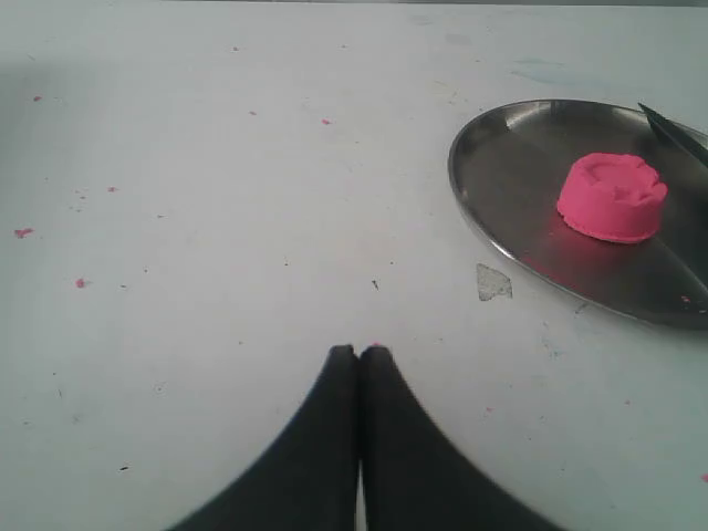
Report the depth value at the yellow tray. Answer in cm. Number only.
No yellow tray in view

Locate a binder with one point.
Not in frame

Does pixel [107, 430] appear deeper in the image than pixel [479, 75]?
No

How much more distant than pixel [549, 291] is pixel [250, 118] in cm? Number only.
13.0

